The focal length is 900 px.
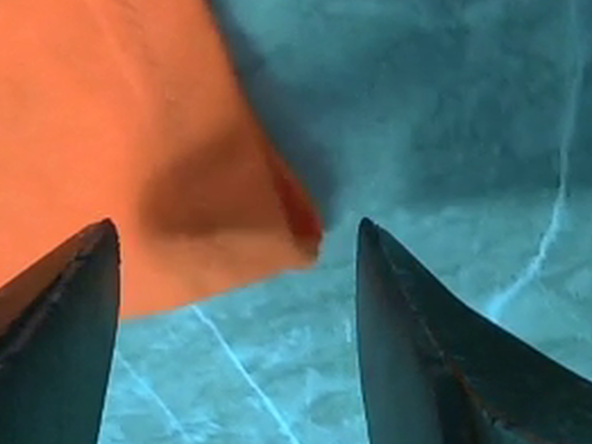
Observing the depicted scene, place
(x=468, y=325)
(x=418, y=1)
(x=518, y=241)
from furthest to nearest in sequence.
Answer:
(x=518, y=241) > (x=418, y=1) > (x=468, y=325)

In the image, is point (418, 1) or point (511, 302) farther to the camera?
point (511, 302)

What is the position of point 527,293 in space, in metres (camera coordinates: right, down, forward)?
(0.043, 0.013, 0.170)

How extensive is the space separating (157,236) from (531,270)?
0.070 metres

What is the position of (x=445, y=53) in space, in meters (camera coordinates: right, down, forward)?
(0.024, -0.027, 0.143)

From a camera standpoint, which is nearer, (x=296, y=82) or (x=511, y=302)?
(x=296, y=82)

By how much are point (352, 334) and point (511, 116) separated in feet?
0.186

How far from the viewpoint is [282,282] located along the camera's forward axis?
175mm

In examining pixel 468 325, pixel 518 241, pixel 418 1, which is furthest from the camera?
pixel 518 241

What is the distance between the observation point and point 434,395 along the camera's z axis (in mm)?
82

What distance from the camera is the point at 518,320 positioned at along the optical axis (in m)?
0.174

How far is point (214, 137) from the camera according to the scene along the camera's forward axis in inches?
6.14

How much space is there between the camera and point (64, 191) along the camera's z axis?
165 mm

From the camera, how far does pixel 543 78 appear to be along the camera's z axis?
14.4 centimetres

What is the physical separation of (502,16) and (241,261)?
0.218 feet

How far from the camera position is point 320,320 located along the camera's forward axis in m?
0.180

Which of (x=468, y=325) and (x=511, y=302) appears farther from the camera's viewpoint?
(x=511, y=302)

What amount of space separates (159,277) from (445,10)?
0.076 meters

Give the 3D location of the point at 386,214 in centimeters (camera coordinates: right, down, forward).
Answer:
(1.6, -0.2, 16.3)

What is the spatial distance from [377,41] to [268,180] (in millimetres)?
33

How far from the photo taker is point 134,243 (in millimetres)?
170

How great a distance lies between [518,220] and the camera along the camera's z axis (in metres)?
0.161

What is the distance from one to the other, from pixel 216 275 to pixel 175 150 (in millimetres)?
28
